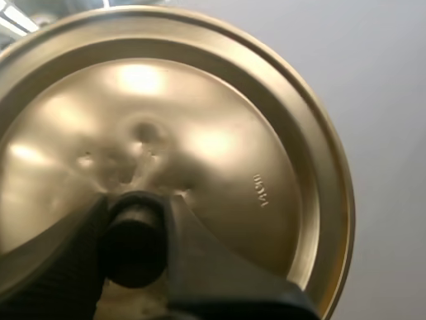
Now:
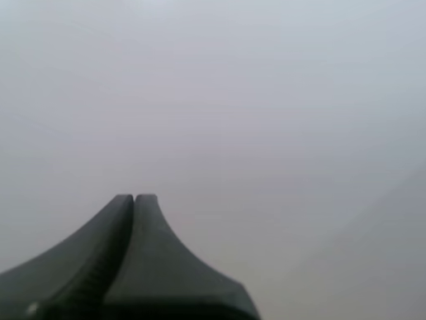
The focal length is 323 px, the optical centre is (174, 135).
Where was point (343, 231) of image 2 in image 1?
[387, 200]
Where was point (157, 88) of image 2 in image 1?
hidden
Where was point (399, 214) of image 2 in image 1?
out of view
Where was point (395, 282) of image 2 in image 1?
out of view
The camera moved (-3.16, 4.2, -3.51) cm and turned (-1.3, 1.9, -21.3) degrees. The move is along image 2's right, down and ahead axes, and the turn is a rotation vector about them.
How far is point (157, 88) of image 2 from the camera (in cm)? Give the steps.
In image 1: hidden, so can't triangulate
Depth ≈ 51.0 cm
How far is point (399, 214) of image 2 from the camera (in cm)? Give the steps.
In image 1: out of view, so can't triangulate
Depth ≈ 58.9 cm
